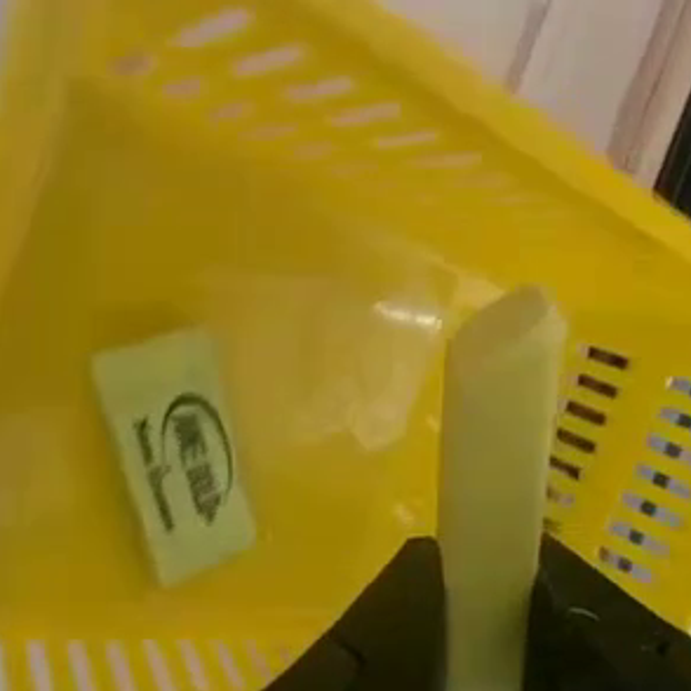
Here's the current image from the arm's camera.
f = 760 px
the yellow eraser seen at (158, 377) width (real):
2.2 centimeters.
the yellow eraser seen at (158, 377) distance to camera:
14.1 centimeters.
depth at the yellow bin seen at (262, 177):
14.3 centimeters.
